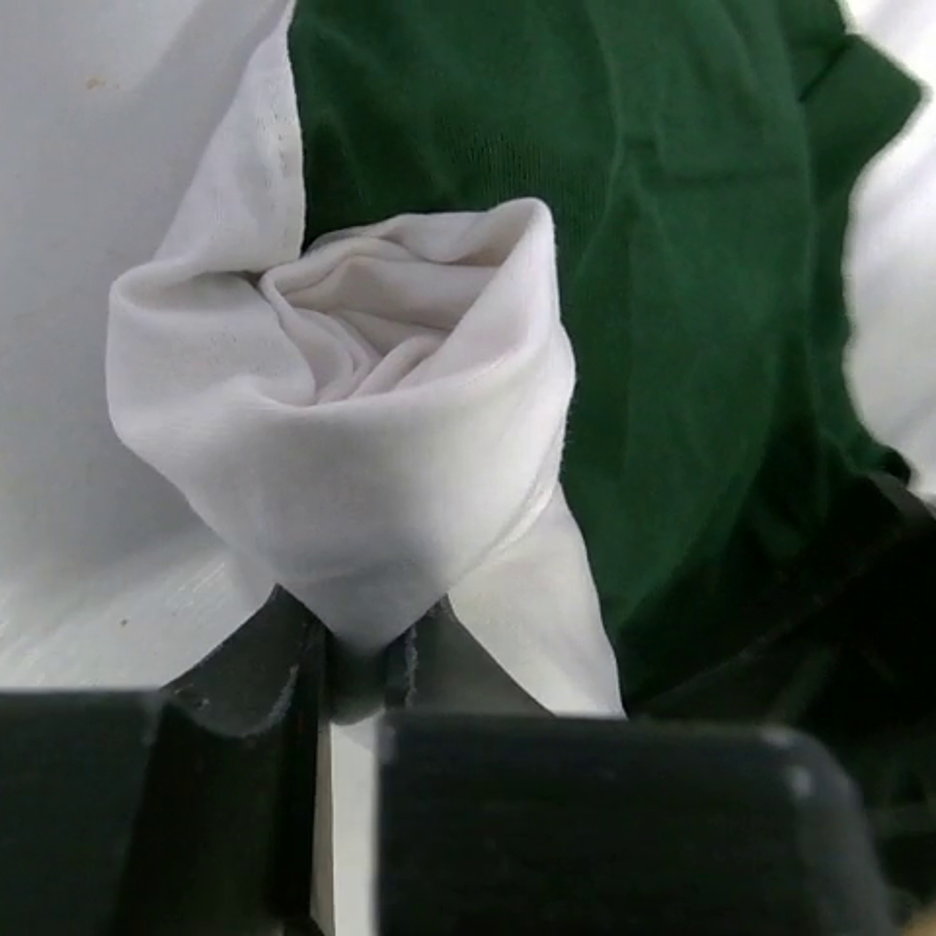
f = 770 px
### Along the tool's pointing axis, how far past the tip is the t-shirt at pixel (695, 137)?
Estimated 7.7 cm.

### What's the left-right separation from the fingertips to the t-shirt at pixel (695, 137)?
6.6 cm to the right.

